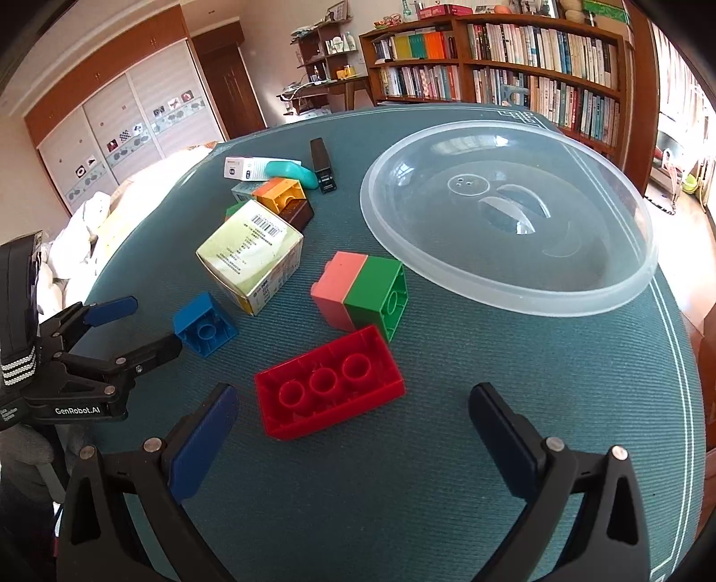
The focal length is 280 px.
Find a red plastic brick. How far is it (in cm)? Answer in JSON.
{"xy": [329, 387], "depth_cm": 11.8}
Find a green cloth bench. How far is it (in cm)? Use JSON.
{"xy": [425, 493], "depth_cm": 9.3}
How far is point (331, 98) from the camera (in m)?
2.22
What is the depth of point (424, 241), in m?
0.18
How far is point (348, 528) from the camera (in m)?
0.09
